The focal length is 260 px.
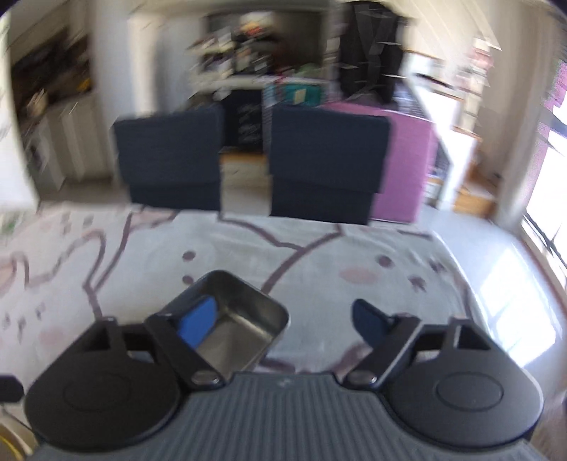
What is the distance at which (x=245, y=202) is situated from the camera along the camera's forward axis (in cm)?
183.5

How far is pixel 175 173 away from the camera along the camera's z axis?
0.81 m

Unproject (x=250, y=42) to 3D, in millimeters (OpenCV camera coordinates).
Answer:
(-241, -1415, 1489)

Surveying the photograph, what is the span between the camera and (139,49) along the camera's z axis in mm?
1397

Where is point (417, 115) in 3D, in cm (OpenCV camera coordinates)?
(92.2, -86.2, 150.1)

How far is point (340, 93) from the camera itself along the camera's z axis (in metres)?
1.48

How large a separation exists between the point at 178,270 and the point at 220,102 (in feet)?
5.72

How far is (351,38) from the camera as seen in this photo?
1.21m

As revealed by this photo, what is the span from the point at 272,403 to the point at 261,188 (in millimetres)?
1986

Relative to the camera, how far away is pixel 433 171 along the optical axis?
1.77 meters

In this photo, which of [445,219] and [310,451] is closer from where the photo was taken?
[310,451]

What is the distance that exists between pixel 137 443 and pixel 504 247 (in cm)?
241.0

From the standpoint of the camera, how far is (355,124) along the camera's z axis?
2.281 ft

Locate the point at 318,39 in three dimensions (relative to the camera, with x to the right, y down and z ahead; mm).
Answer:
(271, -1588, 1624)

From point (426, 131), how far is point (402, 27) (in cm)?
70.3

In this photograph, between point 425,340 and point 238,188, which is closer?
point 425,340

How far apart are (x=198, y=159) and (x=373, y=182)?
1.858 feet

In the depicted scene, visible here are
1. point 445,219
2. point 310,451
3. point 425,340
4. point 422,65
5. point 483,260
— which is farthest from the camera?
point 445,219

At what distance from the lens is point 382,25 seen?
1113 millimetres

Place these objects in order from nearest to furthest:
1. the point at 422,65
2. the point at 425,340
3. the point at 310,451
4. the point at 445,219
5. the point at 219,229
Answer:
the point at 310,451
the point at 425,340
the point at 219,229
the point at 422,65
the point at 445,219

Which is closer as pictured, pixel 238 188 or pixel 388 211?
pixel 388 211

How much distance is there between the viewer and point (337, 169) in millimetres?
804

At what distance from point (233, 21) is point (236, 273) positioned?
7.094 ft
